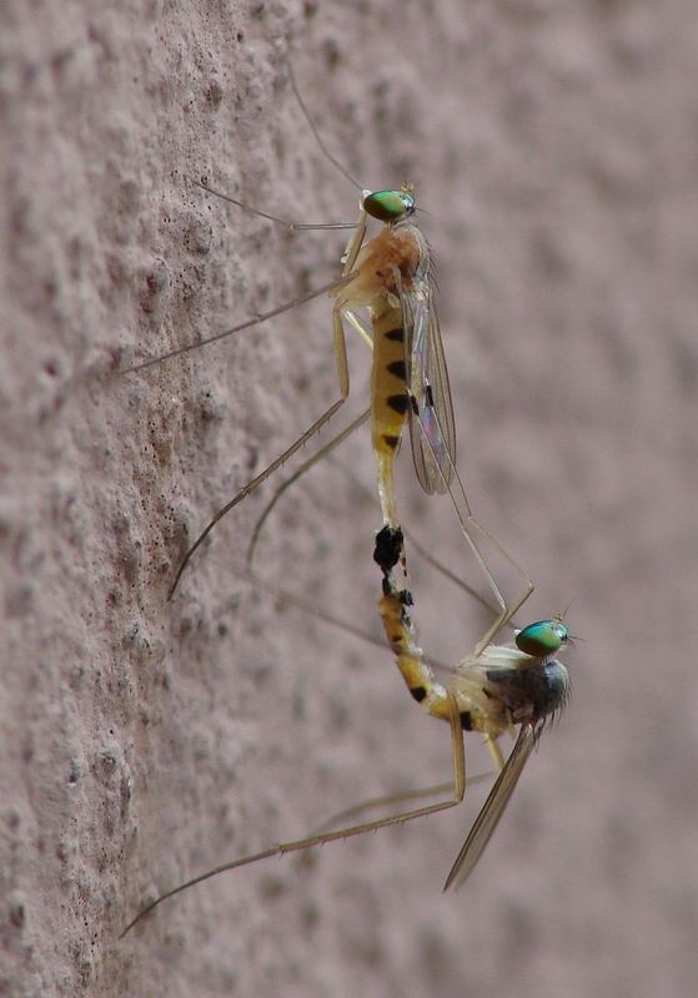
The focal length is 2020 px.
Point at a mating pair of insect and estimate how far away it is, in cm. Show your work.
Position in the image: (431, 437)
Edges: (294, 81), (468, 873)
Apparent span = sqrt((468 - 294)^2 + (873 - 81)^2) = 811 px
Real span ≈ 1.3 cm
Depth = focal length * real span / apparent span = 2020 * 1.3 / 811 = 3.2 cm
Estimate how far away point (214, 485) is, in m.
0.030
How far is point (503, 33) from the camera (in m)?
0.040
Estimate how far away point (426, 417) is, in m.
0.032
